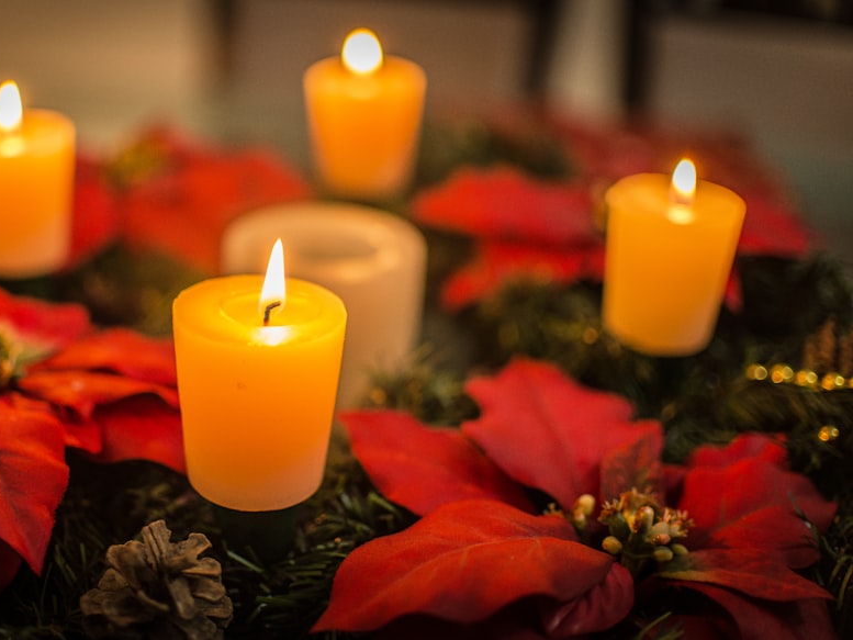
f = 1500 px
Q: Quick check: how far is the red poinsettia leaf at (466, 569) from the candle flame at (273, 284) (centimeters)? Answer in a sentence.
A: My estimate is 9.0 cm.
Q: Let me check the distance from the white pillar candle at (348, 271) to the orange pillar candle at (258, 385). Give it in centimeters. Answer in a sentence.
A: I get 11.4 cm.
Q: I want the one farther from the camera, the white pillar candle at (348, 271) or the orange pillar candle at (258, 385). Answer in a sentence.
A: The white pillar candle is deeper.
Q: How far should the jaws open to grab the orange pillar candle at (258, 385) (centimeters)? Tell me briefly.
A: Looks like 4.0 cm.
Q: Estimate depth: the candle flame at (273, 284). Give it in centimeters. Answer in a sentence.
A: I'd estimate 39.4 cm.
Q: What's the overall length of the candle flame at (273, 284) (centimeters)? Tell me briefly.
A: Estimated 2.2 cm.
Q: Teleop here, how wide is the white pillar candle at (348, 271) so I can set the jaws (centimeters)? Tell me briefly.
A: 6.7 cm or so.
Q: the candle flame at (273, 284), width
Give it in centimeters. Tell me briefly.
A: The candle flame at (273, 284): about 0.6 cm.
